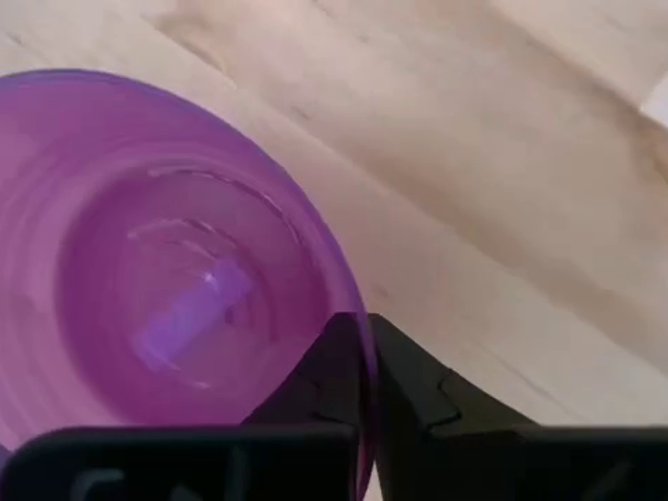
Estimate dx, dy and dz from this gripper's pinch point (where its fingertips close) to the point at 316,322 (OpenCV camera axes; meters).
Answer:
(-0.013, 0.001, 0.017)

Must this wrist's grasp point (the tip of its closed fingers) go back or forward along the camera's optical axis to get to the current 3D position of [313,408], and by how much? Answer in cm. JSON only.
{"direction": "back", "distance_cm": 4.7}

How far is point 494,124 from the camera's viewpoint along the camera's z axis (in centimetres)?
10.8

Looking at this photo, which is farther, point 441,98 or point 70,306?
point 70,306

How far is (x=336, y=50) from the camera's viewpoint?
0.11 metres

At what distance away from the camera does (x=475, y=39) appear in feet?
0.35

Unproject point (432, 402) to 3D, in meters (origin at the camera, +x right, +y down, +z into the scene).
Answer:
(0.014, 0.022, 0.065)

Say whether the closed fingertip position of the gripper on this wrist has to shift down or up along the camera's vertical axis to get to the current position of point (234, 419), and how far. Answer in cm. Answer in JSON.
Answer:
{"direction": "down", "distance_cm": 3.2}

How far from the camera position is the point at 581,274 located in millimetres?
110

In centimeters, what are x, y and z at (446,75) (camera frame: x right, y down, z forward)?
(2.7, -4.2, 10.8)

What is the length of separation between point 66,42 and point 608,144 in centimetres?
14.4

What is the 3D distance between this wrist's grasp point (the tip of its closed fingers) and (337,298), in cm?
1.5

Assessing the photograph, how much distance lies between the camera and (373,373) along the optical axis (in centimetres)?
9.0

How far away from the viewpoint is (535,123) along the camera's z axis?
0.11 m

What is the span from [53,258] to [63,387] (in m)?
0.04

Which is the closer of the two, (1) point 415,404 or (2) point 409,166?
(1) point 415,404

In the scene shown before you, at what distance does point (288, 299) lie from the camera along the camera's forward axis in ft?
0.42

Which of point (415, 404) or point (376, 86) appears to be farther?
point (376, 86)

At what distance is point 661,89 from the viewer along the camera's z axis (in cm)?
10.1

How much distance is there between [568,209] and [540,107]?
0.081 feet

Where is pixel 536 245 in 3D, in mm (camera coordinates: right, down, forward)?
(49, -1, 111)

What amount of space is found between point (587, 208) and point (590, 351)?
36 mm

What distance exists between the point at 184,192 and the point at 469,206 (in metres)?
0.08

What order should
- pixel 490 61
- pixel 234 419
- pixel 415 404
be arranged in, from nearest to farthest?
pixel 415 404, pixel 490 61, pixel 234 419

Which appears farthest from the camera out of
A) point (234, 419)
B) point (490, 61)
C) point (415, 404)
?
point (234, 419)

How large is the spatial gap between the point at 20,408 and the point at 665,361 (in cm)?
18.1

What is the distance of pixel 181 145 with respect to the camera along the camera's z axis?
119 mm
